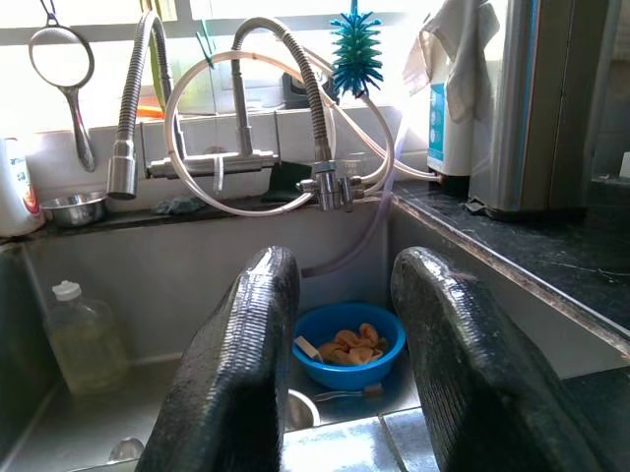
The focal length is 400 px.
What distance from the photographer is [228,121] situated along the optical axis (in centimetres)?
59.0

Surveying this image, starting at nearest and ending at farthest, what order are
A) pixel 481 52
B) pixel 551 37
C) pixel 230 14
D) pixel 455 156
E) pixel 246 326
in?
1. pixel 246 326
2. pixel 551 37
3. pixel 481 52
4. pixel 455 156
5. pixel 230 14

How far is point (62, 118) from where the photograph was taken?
568 mm

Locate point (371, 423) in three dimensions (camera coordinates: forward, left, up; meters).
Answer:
(0.178, -0.024, -0.087)

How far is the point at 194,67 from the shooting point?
515 mm

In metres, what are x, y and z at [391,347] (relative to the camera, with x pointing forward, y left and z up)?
(0.569, -0.106, -0.167)

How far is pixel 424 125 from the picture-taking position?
2.012 ft

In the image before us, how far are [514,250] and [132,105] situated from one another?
1.236ft

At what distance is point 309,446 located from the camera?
16.9cm

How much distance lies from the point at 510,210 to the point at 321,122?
22.9 cm

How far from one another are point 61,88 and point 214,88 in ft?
0.679

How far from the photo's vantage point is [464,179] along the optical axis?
0.534m

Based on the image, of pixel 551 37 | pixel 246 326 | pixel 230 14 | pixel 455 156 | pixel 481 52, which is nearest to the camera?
pixel 246 326

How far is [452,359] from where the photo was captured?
64 millimetres

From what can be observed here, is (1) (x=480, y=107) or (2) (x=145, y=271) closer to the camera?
(1) (x=480, y=107)

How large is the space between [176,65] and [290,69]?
17.4 centimetres

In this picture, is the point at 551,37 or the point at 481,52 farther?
the point at 481,52

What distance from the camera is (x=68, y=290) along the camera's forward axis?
503mm

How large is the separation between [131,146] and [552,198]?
43.0cm

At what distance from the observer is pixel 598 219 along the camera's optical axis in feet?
1.362

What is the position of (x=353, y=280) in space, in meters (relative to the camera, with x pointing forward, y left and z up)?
(0.628, -0.056, -0.076)

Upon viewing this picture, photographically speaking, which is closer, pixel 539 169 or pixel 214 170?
pixel 539 169

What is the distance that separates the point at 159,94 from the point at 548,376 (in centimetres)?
58.7
